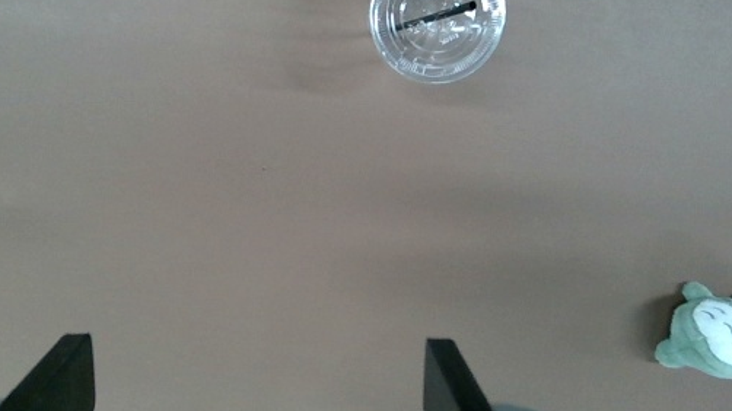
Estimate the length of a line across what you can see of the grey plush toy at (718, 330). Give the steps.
Real size ~ 7.8 cm
Endpoints: (709, 374), (726, 297)
Size in pixels = sqrt((726 - 709)**2 + (374 - 297)**2) = 79 px
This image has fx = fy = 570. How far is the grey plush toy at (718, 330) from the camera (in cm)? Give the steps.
Distance = focal length * real size / size in pixels = 570 * 7.8 / 79 = 56.3 cm
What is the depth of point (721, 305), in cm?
55.4
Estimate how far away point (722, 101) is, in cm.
55.7
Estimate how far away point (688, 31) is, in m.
0.546
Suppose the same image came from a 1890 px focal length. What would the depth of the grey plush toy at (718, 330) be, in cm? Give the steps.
Distance = focal length * real size / size in pixels = 1890 * 7.8 / 79 = 186.6 cm
